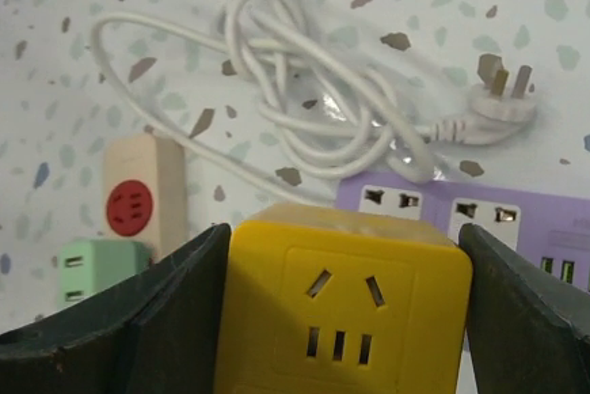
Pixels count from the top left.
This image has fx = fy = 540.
Does hugging the right side of the frame give more or less clearance from the green plug than hugging the left side? Answer: more
Which way in the image would the beige power strip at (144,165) need to slide to cover the purple socket block at (585,233), right or left? Answer: right
If the purple socket block at (585,233) and the yellow cube adapter traded places, would the purple socket block at (585,233) end up to the left or right of the yellow cube adapter? Answer: left
In the image, which direction should the yellow cube adapter be nudged to increase its distance from the green plug, right or left? Answer: right
Would the purple socket block at (585,233) need a longer hook than the yellow cube adapter to pull it in to the camera? Answer: yes
Suppose the lens is sharp at the distance of the beige power strip. Is the yellow cube adapter blurry from being in front of the focus or behind the focus? Answer: in front of the focus
